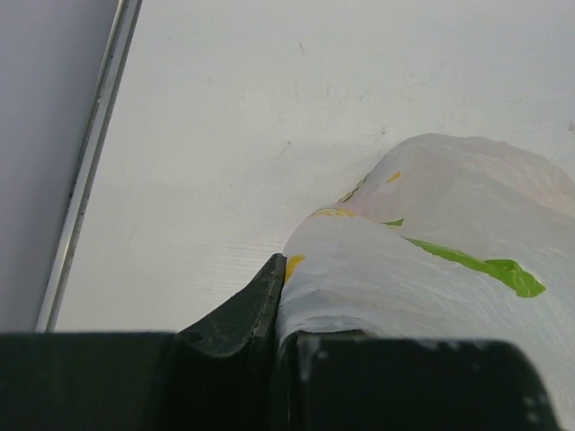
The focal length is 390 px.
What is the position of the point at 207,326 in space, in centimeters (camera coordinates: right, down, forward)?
(-1.7, 2.3, 8.3)

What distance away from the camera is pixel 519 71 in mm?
402

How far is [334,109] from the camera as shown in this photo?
407mm

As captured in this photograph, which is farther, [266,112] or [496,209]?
[266,112]

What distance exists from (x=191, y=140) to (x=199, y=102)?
1.76 inches

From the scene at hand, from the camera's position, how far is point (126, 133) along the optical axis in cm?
41.8

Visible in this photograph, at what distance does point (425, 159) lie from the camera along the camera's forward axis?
37.1 cm

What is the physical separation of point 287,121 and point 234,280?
0.17 m

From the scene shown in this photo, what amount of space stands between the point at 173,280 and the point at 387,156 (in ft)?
0.79

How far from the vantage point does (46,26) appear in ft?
1.26

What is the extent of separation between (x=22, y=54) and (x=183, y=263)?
24.0 centimetres

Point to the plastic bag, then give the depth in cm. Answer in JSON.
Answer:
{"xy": [478, 206], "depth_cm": 34.3}

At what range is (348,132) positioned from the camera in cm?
39.9

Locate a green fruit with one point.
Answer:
[498,266]

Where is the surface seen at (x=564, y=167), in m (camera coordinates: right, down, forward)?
(0.273, -0.047, 0.371)

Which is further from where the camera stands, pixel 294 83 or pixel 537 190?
pixel 294 83

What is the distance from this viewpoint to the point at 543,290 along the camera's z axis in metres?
0.32

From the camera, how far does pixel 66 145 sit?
16.78 inches
